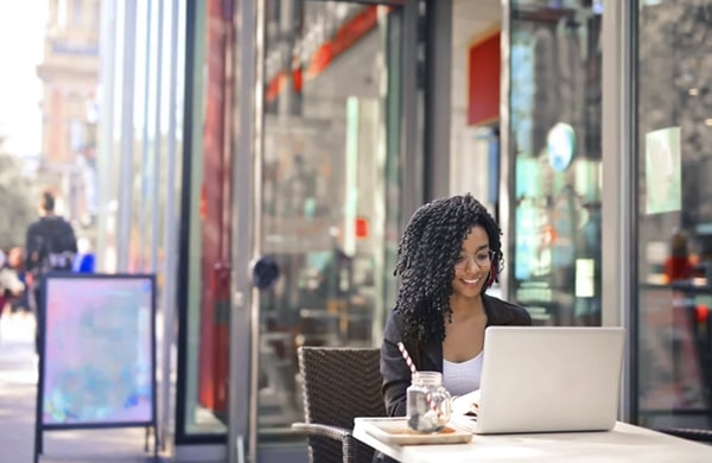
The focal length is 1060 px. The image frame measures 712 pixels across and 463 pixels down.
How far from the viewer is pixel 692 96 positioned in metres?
3.84

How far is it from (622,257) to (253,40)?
2.39m

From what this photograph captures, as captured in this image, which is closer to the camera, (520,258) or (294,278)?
(520,258)

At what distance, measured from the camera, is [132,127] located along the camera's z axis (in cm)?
627

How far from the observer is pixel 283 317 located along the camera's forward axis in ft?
18.7

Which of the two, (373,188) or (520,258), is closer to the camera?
(520,258)

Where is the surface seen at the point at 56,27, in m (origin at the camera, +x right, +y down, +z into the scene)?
(-12.33, -8.37, 43.59)

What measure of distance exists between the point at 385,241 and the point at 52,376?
194 centimetres

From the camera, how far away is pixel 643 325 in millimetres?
3943

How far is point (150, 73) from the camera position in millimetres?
6051

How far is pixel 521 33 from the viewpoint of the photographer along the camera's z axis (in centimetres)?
476

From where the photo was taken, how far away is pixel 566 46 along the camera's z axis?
4520 millimetres

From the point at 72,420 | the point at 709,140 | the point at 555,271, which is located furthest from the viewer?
the point at 72,420

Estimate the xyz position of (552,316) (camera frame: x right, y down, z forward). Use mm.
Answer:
(838, 362, 4520)

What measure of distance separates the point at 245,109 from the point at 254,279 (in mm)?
882

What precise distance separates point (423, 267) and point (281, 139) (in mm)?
2941

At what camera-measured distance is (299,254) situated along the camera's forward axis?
578 cm

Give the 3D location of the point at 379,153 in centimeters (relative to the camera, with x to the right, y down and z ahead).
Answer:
(13, -44, 597)

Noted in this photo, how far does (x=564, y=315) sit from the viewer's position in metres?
4.43

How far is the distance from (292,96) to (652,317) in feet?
8.50

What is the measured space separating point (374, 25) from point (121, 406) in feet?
8.23

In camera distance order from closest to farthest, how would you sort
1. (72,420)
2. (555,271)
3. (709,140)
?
(709,140) < (555,271) < (72,420)
